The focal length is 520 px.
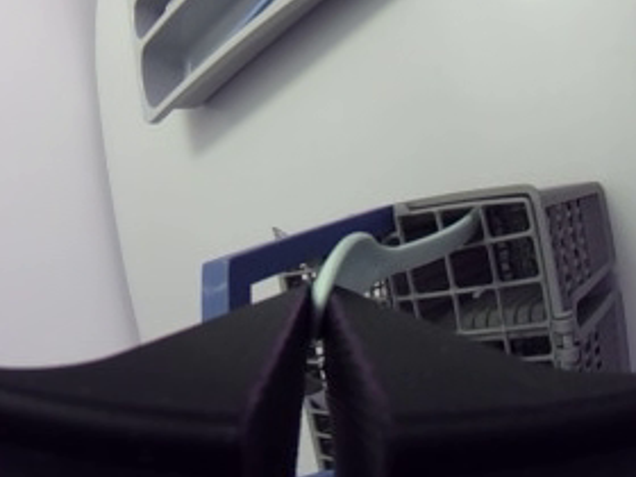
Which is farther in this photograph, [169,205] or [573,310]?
[169,205]

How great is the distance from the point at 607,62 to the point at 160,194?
1.652ft

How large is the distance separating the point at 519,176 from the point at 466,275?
0.414 ft

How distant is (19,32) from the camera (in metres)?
0.658

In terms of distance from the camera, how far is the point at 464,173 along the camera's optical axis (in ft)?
1.057

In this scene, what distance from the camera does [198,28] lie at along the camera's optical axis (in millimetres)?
480

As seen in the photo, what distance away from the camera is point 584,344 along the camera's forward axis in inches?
7.54

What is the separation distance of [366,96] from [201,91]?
186 millimetres

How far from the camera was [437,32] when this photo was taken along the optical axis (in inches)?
12.56

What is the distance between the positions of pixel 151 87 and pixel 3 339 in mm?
386

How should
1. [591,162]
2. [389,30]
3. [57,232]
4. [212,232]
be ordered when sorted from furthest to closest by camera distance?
[57,232] → [212,232] → [389,30] → [591,162]

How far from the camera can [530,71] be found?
0.279 m

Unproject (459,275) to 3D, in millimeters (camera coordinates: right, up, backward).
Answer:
(56, -16, -200)

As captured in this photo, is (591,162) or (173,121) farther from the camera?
(173,121)

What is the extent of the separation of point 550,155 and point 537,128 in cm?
1.9

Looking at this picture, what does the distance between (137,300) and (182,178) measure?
0.220 meters

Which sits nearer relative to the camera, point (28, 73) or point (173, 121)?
point (173, 121)

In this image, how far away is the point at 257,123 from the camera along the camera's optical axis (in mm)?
460

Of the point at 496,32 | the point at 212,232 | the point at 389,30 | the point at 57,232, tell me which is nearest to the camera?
the point at 496,32

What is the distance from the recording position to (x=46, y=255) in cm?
64.2

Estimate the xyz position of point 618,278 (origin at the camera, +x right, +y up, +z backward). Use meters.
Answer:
(0.171, -0.028, -0.259)

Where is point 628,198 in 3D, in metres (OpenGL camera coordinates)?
(0.173, 0.017, -0.250)

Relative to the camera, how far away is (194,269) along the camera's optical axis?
1.845 ft
